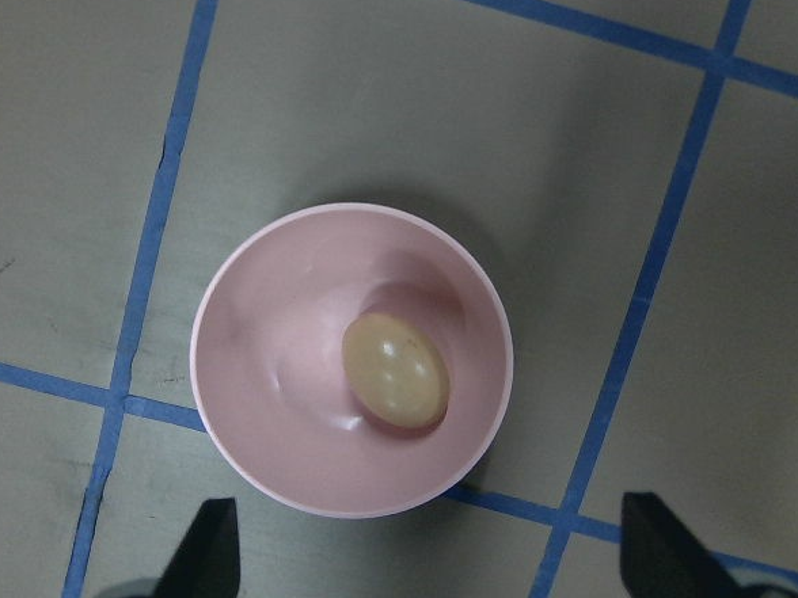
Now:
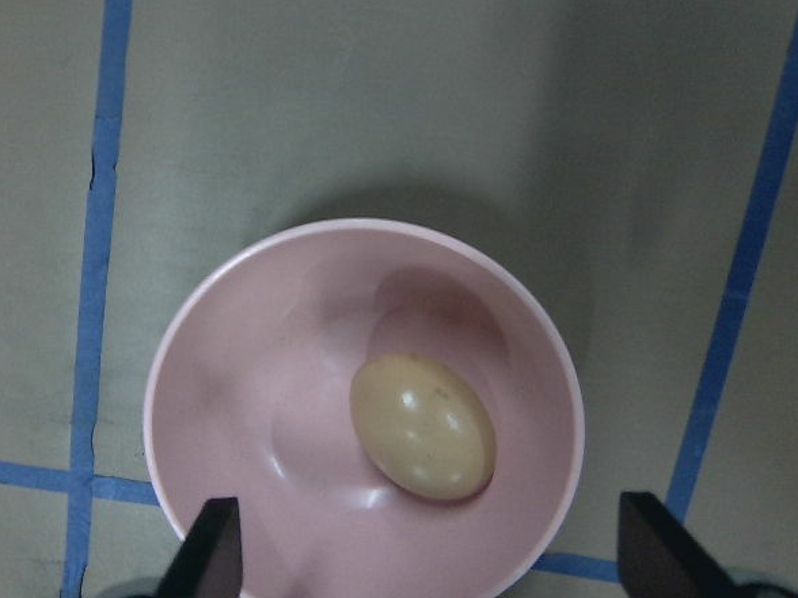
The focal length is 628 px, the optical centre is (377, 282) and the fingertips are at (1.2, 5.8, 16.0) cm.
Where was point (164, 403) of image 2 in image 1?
[204, 334]
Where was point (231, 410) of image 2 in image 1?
[249, 346]
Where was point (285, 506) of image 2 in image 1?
[283, 424]
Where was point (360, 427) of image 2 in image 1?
[348, 366]
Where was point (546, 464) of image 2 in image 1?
[482, 407]
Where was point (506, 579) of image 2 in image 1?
[438, 488]
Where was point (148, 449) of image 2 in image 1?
[191, 367]
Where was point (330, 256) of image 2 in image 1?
[341, 232]
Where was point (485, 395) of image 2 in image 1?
[445, 353]
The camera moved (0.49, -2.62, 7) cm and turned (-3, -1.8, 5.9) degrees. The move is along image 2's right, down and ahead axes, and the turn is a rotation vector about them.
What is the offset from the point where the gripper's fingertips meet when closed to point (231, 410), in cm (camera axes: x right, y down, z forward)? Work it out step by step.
Match in image 1: (249, 346)
Lens distortion: small
With the camera's turn undone = (249, 346) rotated by (3, 1.8, -5.9) degrees = (275, 324)
Shift in y = 324 − 410 = -86 px
Pixels from centre = 324 − 282 = 42 px
Depth = (focal length × move down − pixels from centre × move ahead) / shift = (628 × (-2.62) − 42 × 7) / (-86) = (-1645.36 − 294) / (-86) = -1939.36 / (-86) = 22.6 cm
Right of the camera = (x − centre x) × depth / focal length = (231 − 377) × 22.6 / 628 = -5.3 cm
Down from the camera = (y − centre y) × depth / focal length = (410 − 282) × 22.6 / 628 = 4.6 cm
Offset = (right, down, depth) − fingertips = (-5.3, 4.6, 22.6) − (1.2, 5.8, 16.0) = (-6.5, -1.2, 6.6) cm
Would closing now pinch that exact spot? no
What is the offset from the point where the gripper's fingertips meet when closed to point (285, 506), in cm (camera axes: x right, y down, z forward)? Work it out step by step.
Match in image 1: (283, 424)
Lens distortion: small
With the camera's turn undone = (283, 424) rotated by (3, 1.8, -5.9) degrees = (317, 397)
Shift in y = 397 − 506 = -109 px
Pixels from centre = 397 − 282 = 115 px
Depth = (focal length × move down − pixels from centre × move ahead) / shift = (628 × (-2.62) − 115 × 7) / (-109) = (-1645.36 − 805) / (-109) = -2450.36 / (-109) = 22.5 cm
Right of the camera = (x − centre x) × depth / focal length = (285 − 377) × 22.5 / 628 = -3.3 cm
Down from the camera = (y − centre y) × depth / focal length = (506 − 282) × 22.5 / 628 = 8.0 cm
Offset = (right, down, depth) − fingertips = (-3.3, 8.0, 22.5) − (1.2, 5.8, 16.0) = (-4.5, 2.2, 6.5) cm
Would closing now pinch that exact spot? no
